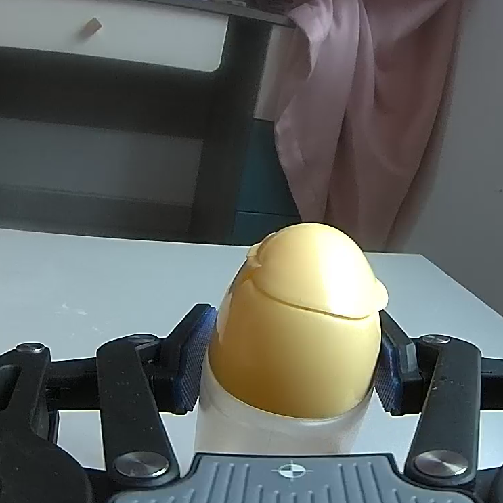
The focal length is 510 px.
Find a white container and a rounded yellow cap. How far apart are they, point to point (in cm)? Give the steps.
White container: pixel (230, 424), depth ≈ 10.6 cm
Rounded yellow cap: pixel (294, 345), depth ≈ 10.3 cm
Offset across the image ≈ 2.5 cm
Depth offset = 10.6 - 10.3 = 0.3 cm
Straight-line distance = √(offset across the image² + depth offset²) = √(2.5² + 0.3²) = 2.5 cm
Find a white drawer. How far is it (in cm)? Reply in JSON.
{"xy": [132, 30], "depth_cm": 97.5}
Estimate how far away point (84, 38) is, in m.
0.948
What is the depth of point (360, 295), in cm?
11.0
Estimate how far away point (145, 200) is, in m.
1.669
